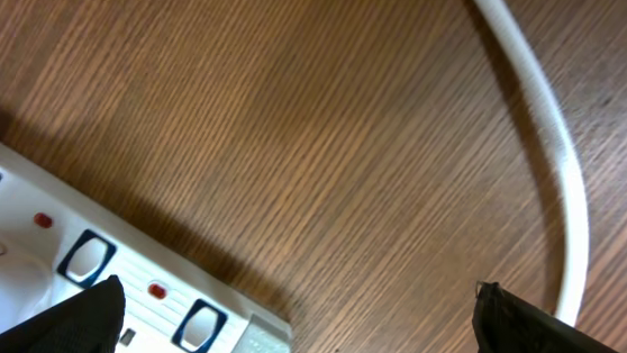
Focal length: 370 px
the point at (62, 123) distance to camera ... 15.7 cm
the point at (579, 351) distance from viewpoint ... 6.4 cm
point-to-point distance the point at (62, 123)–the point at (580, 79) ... 22.9 cm
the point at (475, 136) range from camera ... 16.3 cm
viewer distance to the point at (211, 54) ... 15.4 cm
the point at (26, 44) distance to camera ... 15.1 cm
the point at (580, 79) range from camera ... 16.0 cm
